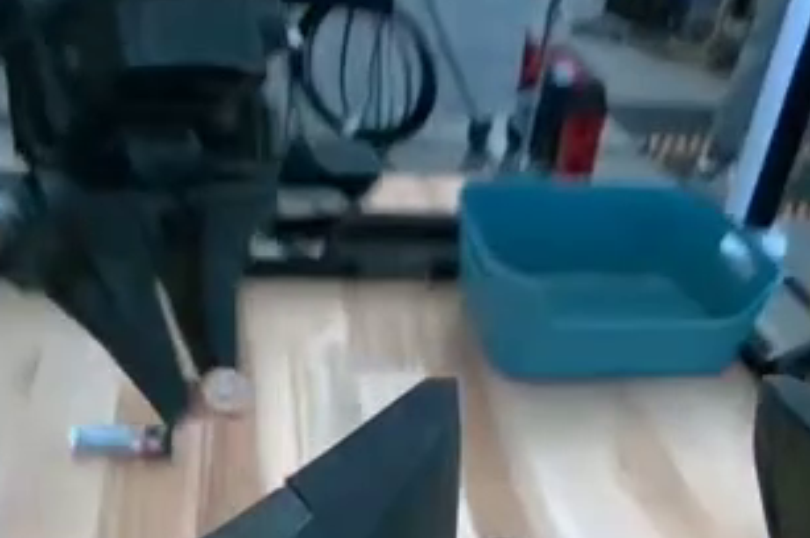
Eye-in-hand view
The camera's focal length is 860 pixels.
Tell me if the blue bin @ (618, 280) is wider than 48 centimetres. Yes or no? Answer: no
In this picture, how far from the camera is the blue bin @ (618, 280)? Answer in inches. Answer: About 26.1 inches.
